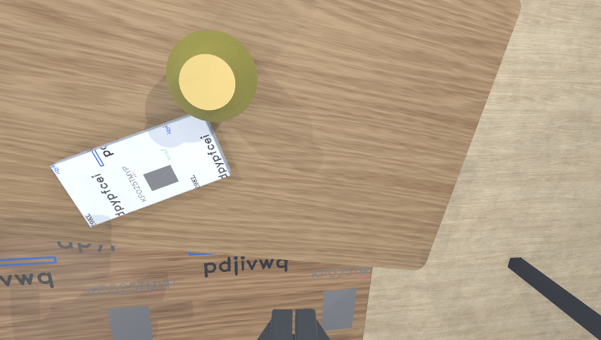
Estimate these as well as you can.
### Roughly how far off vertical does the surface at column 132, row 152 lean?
90 degrees

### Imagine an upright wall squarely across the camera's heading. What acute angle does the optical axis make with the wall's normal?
68 degrees

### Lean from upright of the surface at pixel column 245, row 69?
33 degrees

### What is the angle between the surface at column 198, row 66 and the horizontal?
0 degrees

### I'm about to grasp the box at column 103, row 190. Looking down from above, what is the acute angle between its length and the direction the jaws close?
19 degrees

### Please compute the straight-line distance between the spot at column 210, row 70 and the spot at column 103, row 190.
0.186 metres

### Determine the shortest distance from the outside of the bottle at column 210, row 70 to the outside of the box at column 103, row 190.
0.008 metres

